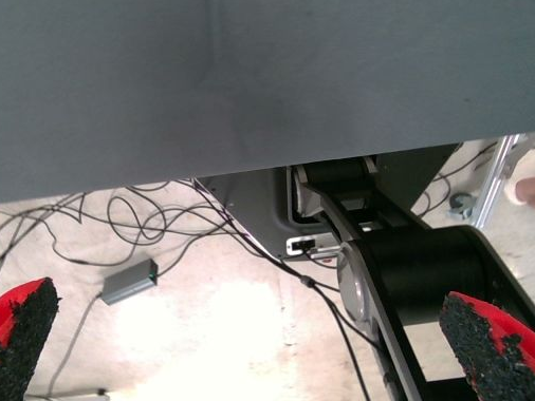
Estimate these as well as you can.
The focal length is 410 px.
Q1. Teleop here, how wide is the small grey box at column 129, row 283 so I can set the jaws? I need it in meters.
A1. 0.09

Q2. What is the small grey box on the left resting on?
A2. The small grey box is resting on the pale floor.

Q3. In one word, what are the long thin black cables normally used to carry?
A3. Electricity

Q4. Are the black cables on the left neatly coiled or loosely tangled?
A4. Loosely tangled

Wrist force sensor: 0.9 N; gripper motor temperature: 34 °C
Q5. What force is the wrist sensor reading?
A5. The wrist force sensor is reading 0.9 N.

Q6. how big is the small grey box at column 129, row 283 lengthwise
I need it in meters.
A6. 0.22

